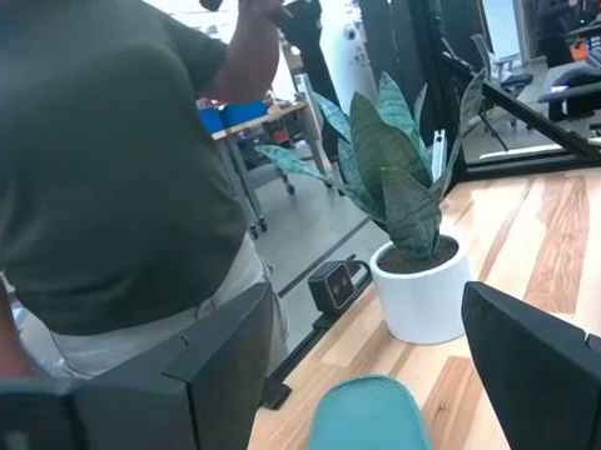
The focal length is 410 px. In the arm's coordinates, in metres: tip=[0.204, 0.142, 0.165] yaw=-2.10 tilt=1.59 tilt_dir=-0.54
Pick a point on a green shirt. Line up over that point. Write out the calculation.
Green shirt: at (78, 188)
Going straight down, the gripper lands: below the picture
Offset right in the picture ≈ -0.270 m
Offset up in the picture ≈ 0.305 m
Picture right, in the arm's axes = (cos(yaw), sin(yaw)) = (cos(-2.10), sin(-2.10)) = (-0.505, -0.863)
Picture up, in the arm's axes = (-sin(yaw), cos(yaw)) = (0.863, -0.505)
Move = offset right × picture right + offset up × picture up = -0.270 × (-0.505, -0.863) + 0.305 × (0.863, -0.505) = (0.400, 0.079) m
Target = tip + move = (0.204, 0.142) + (0.400, 0.079) = (0.604, 0.221) m
Length of the move = √(0.400² + 0.079²) = 0.408 m
Lined up before the move (within 0.02 m)? 0.408 ≥ 0.02, so no
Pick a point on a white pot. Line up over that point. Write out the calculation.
White pot: at (421, 294)
Going straight down, the gripper lands: below the picture
Offset right in the picture ≈ 0.037 m
Offset up in the picture ≈ 0.222 m
Picture right, in the arm's axes = (cos(yaw), sin(yaw)) = (cos(-2.10), sin(-2.10)) = (-0.505, -0.863)
Picture up, in the arm's axes = (-sin(yaw), cos(yaw)) = (0.863, -0.505)
Move = offset right × picture right + offset up × picture up = 0.037 × (-0.505, -0.863) + 0.222 × (0.863, -0.505) = (0.173, -0.144) m
Target = tip + move = (0.204, 0.142) + (0.173, -0.144) = (0.377, -0.002) m
Length of the move = √(0.173² + (-0.144)²) = 0.225 m
Lined up before the move (within 0.02 m)? 0.225 ≥ 0.02, so no
